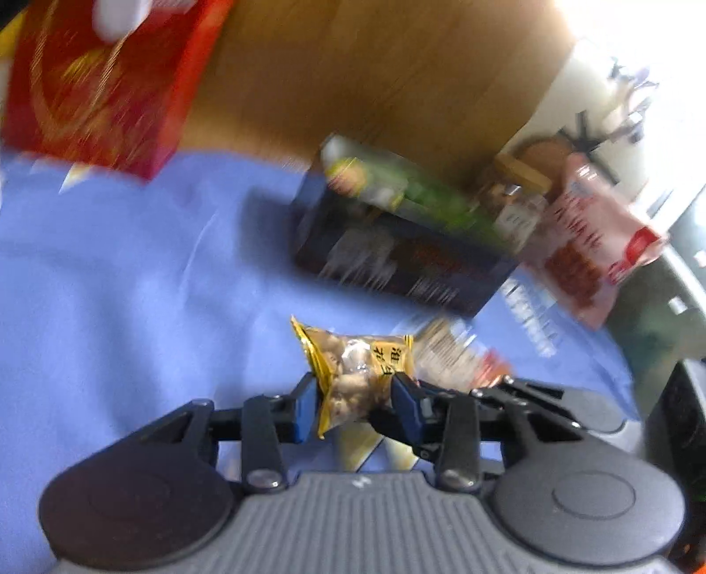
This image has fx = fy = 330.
Q: what's the real distance the blue cloth at (132,273) to the pink-red bag at (587,247)
Roughly is fine.
A: 0.59 meters
Q: I'd like to know which is nearer the camera: the small yellow peanut packet at (353,370) or the pink-red bag at (587,247).
A: the small yellow peanut packet
Q: If you stretched a string from the point at (312,278) straight to the small yellow peanut packet at (353,370), how long would it be? Roughly is fine.
A: 0.14 meters
Q: how far away is the blue cloth at (132,273) from the camera in this shot
Roughly is fine.
A: 0.18 meters
Q: Is the point at (312,278) or the point at (177,301) the nearer one?
A: the point at (177,301)
Q: If I'm looking through this camera, how far away is the point at (185,143)? Roughly is fine.
A: 0.31 meters
Q: Check whether the point at (546,218) lies at a greater depth than the point at (608,462). Write 1 for yes and 0 for no.
A: 1
Q: camera to the point at (618,431) distance pls
Roughly is fine.
A: 0.14 meters
